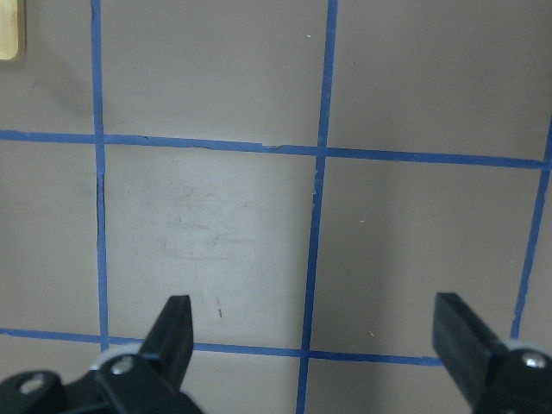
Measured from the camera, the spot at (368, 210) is 44 cm away.
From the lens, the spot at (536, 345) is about 47 cm away.
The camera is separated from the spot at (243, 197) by 44 cm.
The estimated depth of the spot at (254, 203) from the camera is 44 cm.
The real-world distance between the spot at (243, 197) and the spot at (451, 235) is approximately 23 cm.
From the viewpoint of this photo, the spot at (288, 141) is 43 cm away.
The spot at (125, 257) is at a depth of 46 cm.
